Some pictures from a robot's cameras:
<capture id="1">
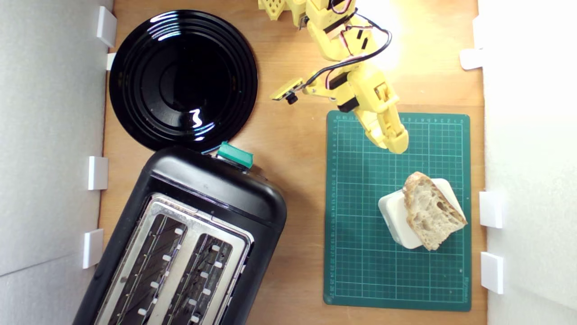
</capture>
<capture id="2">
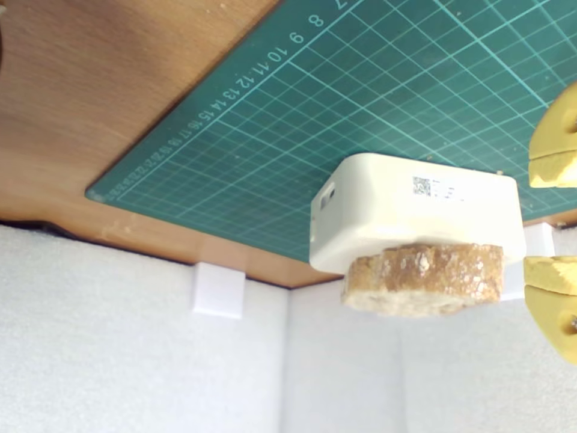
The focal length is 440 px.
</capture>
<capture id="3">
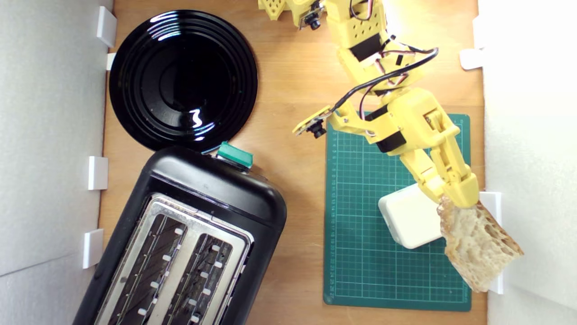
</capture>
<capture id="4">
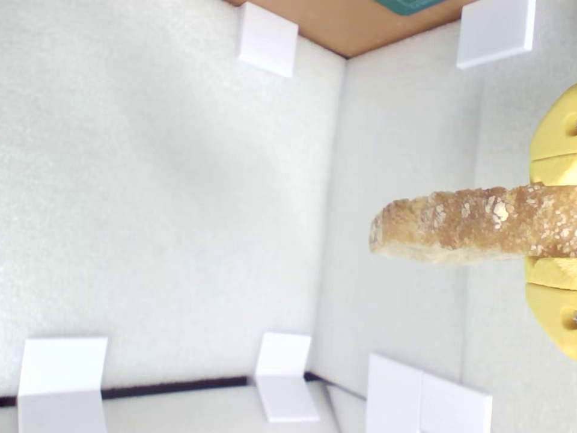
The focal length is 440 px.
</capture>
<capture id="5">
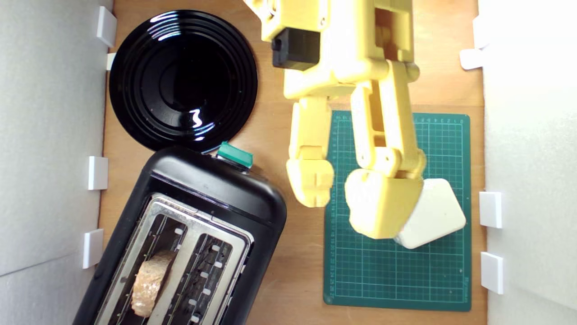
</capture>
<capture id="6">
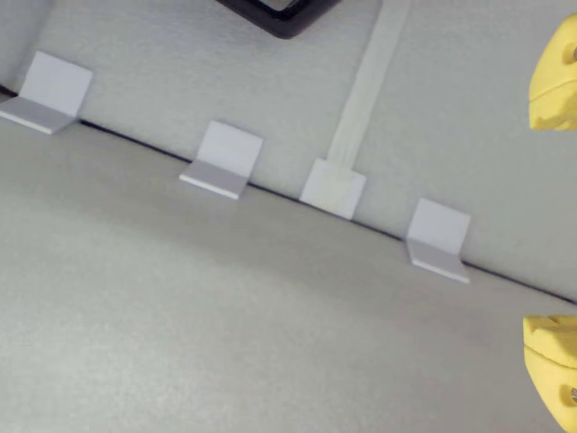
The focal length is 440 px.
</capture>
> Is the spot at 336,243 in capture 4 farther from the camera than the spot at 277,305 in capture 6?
Yes.
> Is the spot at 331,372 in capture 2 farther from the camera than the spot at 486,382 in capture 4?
Yes.
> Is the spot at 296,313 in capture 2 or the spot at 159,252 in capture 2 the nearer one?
The spot at 159,252 in capture 2.
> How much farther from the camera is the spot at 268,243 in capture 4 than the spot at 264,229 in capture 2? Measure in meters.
0.110 meters.
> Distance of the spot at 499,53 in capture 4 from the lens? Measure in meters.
~0.460 meters.
